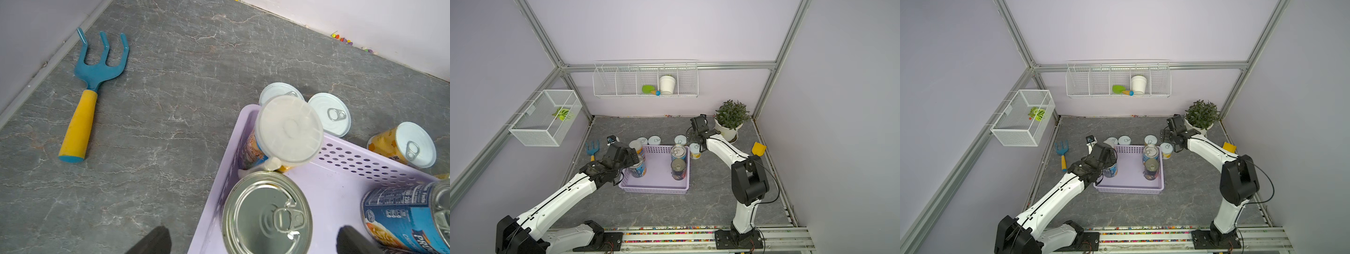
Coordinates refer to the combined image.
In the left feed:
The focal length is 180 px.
* **the plastic-lidded can at <289, 133> distance from fingertips:** 90 millimetres
* **the silver-topped blue can at <267, 225> distance from fingertips:** 59 millimetres
